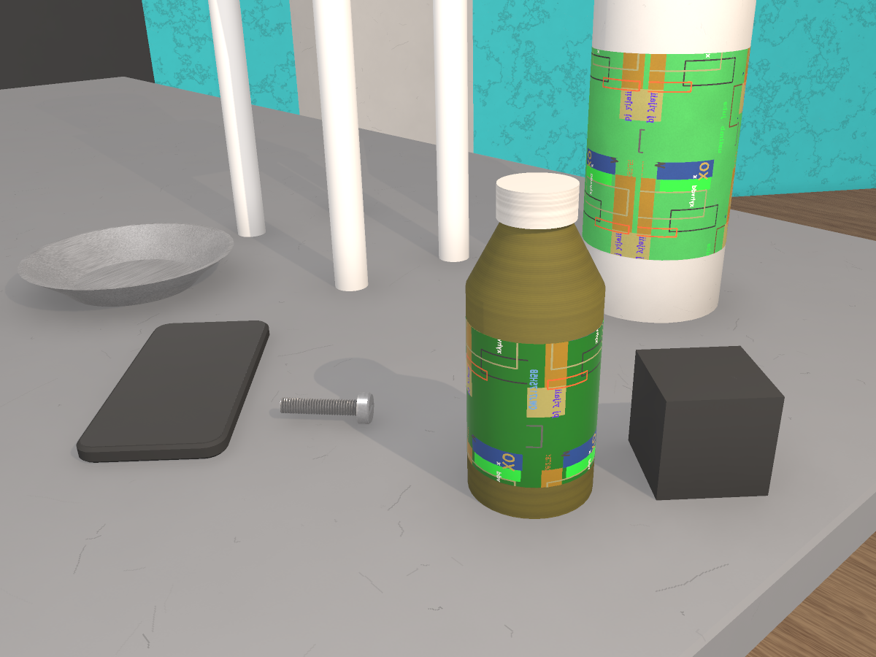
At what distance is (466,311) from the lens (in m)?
0.315

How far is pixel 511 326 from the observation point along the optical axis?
0.970ft

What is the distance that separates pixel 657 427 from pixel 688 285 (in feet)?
0.596

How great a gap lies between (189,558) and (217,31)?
433mm

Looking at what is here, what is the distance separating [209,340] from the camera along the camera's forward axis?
1.542 ft

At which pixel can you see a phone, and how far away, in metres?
(178, 394), 0.412 metres

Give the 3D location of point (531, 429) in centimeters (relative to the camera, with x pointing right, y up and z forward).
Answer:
(3.5, -3.8, 31.1)

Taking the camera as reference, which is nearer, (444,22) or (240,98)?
(444,22)

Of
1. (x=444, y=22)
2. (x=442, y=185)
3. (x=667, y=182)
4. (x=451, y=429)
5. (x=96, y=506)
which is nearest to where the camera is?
(x=96, y=506)

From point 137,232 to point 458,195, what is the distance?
0.248 meters

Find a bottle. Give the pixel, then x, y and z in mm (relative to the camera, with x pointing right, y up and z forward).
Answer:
(533,353), at (35, -9, 298)

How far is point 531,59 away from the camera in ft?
9.995

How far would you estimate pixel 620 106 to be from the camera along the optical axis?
0.459 m

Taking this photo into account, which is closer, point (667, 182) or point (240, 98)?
point (667, 182)

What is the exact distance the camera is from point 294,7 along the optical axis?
4.820 feet

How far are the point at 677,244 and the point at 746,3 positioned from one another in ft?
0.435

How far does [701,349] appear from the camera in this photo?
35.9 cm

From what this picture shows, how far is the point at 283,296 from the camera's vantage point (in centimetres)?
55.1

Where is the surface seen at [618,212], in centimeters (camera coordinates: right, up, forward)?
(10.6, 6.8, 48.1)
